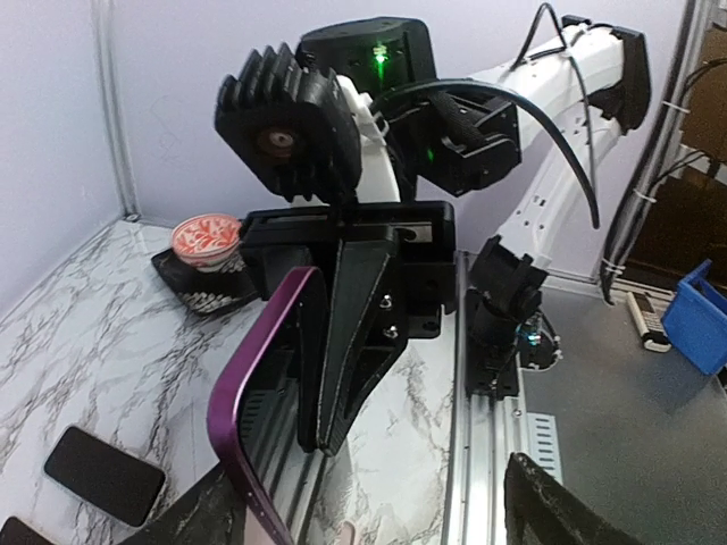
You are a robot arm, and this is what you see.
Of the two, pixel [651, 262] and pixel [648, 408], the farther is pixel [651, 262].
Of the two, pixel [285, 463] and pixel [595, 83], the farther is pixel [595, 83].
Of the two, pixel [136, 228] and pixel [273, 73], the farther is pixel [136, 228].
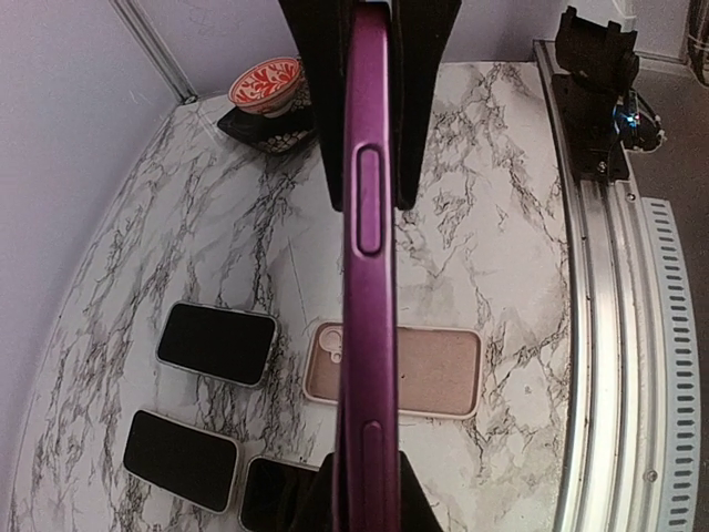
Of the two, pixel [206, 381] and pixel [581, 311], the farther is pixel [206, 381].
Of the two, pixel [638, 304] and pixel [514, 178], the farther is pixel [514, 178].
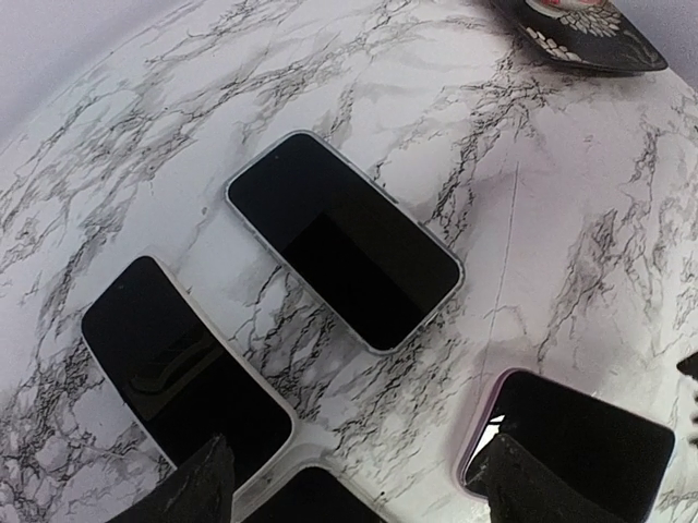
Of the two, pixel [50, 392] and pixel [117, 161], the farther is pixel [117, 161].
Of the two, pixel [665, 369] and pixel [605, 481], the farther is pixel [665, 369].
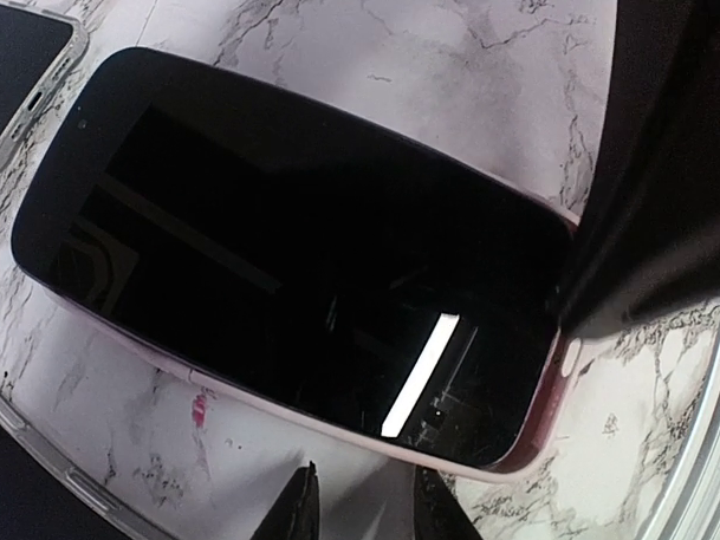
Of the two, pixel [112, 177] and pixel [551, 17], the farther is pixel [551, 17].
